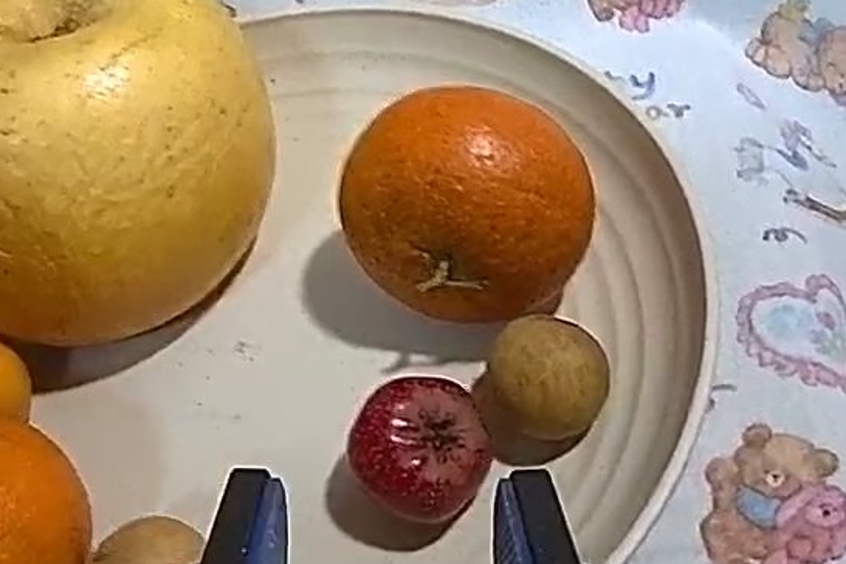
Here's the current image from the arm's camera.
[request] Plotting raw top-origin pixel (x, y) centers on a standard y-up chart, which point sits nearer the chart's bottom, the smooth round orange fruit at pixel 464,189 or the small brown round fruit at pixel 549,378?
[reply] the smooth round orange fruit
[request] After turning the image 90 degrees clockwise, is the small dark red fruit at pixel 420,448 above or below the small brown round fruit at pixel 549,378?
[reply] above
[request] A curtain drawn across the picture starting from the left side would cover which first, the small brown round fruit at pixel 549,378 or the small dark red fruit at pixel 420,448?
[reply] the small dark red fruit
[request] If a gradient fades the image to black at its top edge, which of the smooth round orange fruit at pixel 464,189 or the small brown round fruit at pixel 549,378 would be dimmed more?
[reply] the smooth round orange fruit
